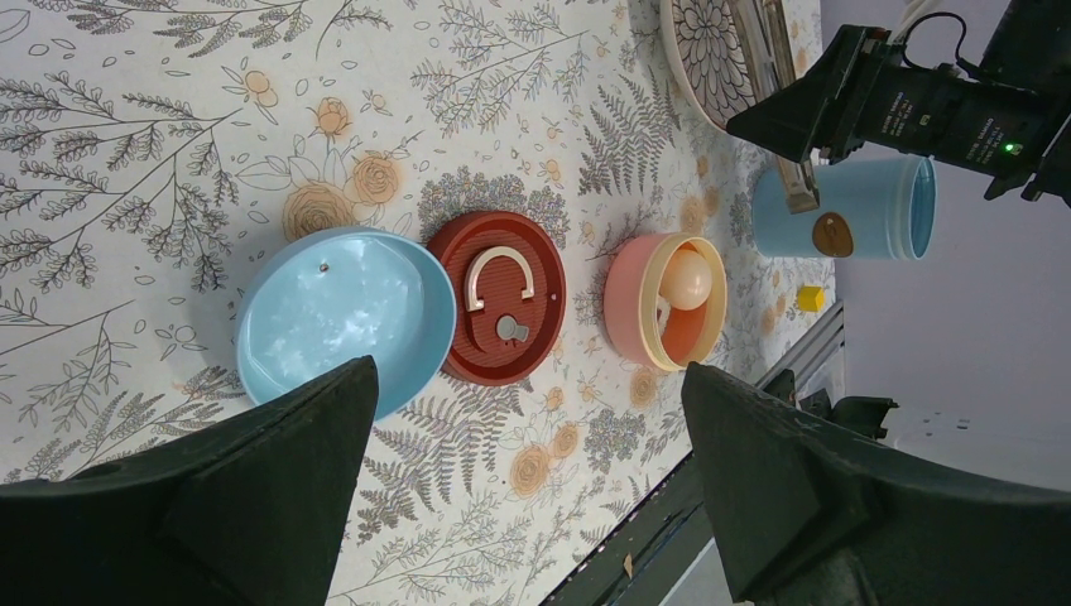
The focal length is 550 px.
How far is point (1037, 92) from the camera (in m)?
0.345
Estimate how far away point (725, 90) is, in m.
0.537
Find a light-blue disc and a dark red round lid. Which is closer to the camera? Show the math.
Light-blue disc: pixel (341, 318), depth ≈ 28.8 cm
Dark red round lid: pixel (499, 316), depth ≈ 35.8 cm
Depths: 28.8 < 35.8
Closer to the camera: light-blue disc
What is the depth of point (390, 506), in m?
0.333
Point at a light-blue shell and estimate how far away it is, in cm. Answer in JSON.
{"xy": [846, 208], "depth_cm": 54.6}
